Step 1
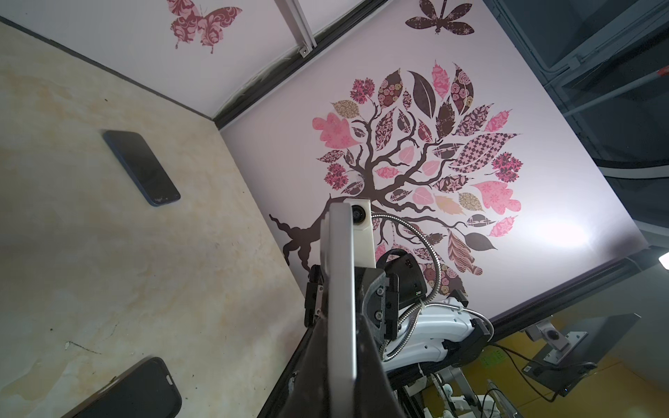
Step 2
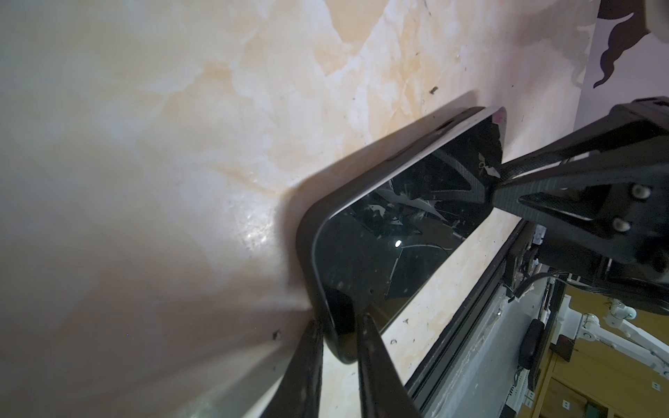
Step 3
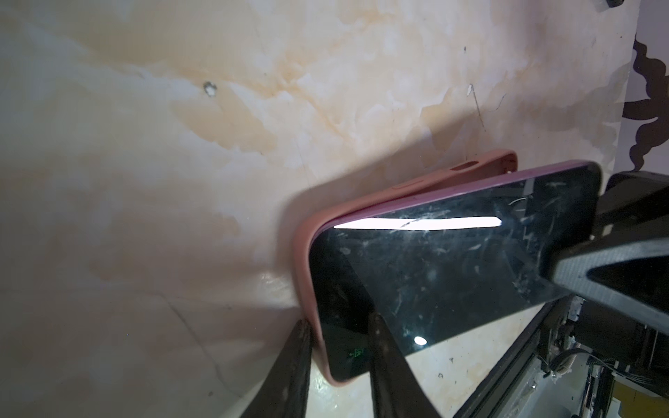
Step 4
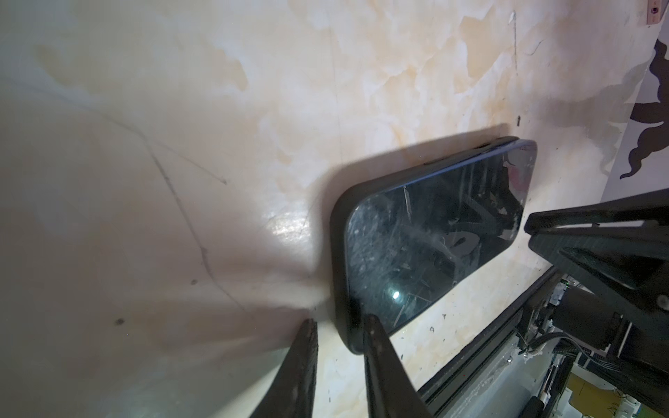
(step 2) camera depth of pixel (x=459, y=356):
0.235 meters
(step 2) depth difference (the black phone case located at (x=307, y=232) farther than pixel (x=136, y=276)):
0.022 meters
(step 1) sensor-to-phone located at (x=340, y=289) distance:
0.065 meters
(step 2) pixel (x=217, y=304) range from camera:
0.069 meters
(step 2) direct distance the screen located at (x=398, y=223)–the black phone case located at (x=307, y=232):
0.042 meters
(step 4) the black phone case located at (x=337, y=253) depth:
0.085 meters
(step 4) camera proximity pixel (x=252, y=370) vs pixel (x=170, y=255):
pixel (x=170, y=255)
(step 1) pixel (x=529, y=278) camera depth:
0.694 meters
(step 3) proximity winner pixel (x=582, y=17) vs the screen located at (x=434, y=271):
the screen located at (x=434, y=271)
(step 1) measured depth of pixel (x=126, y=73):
0.554 meters
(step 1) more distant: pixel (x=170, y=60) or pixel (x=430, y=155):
pixel (x=430, y=155)
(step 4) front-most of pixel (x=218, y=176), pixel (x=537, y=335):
pixel (x=218, y=176)
